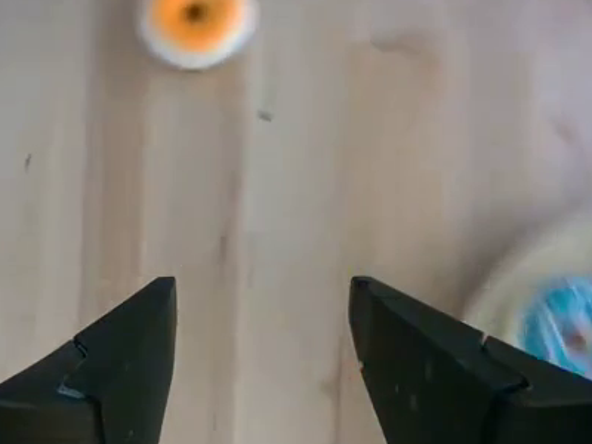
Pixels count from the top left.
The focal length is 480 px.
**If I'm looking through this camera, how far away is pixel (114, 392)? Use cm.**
6.0 centimeters

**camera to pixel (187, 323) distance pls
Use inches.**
8.1 inches

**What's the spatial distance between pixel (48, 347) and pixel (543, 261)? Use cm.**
21.6 centimeters

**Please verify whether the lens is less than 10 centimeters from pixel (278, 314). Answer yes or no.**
No

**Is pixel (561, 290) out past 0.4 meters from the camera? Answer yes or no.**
No

